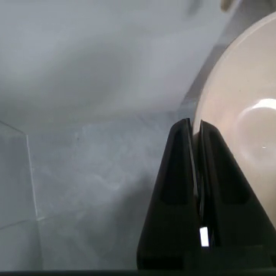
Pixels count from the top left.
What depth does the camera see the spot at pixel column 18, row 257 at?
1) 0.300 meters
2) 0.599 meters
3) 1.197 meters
2) 0.599 meters
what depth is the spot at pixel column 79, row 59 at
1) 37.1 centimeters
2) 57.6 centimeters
1) 37.1 centimeters
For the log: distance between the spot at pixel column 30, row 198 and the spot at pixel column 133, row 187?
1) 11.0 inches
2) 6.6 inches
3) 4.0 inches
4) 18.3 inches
1) 11.0 inches
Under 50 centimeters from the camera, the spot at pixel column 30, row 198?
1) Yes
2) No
2) No
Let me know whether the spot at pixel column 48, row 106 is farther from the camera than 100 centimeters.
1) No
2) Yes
1) No
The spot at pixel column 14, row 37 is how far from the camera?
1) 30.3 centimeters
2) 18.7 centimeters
1) 30.3 centimeters
